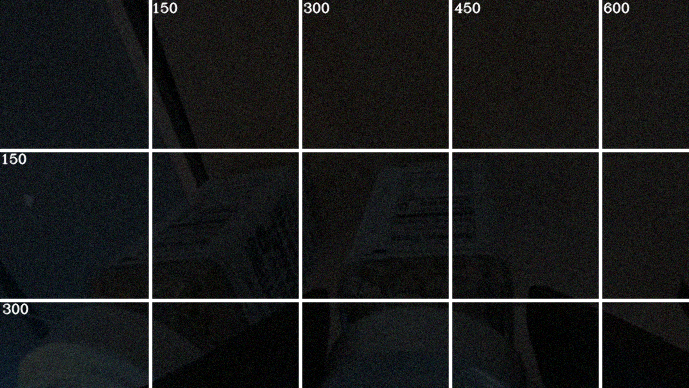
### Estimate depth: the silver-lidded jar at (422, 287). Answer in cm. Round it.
Roughly 10 centimeters.

